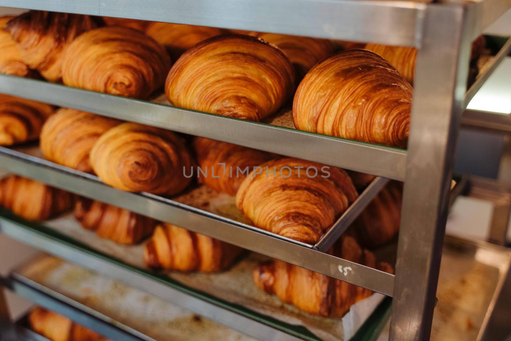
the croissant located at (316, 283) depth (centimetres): 67.9
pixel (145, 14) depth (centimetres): 54.6
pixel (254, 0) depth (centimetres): 49.9
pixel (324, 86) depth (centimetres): 57.3
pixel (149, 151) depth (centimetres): 70.4
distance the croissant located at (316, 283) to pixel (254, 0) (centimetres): 31.1
